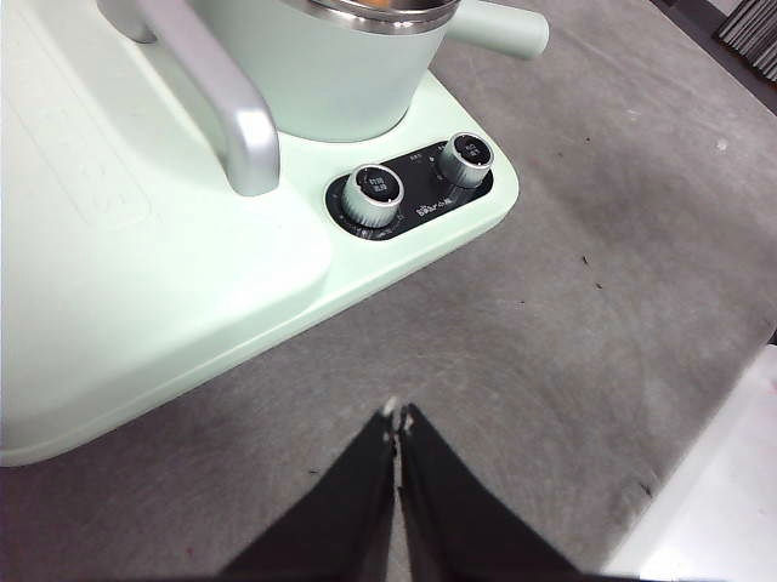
- Tell me the distance between the lid located at (366, 18) and the smooth round knob located at (373, 193). Answer in cm.
- Around 8.8 centimetres
- Jaw opening for the smooth round knob located at (373, 193) (cm)?
- Around 3.2 centimetres
